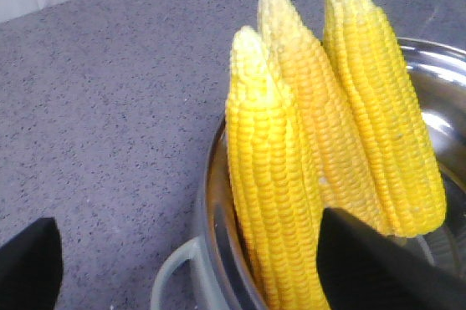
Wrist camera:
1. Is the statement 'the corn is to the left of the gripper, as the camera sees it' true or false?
false
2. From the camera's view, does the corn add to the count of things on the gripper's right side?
yes
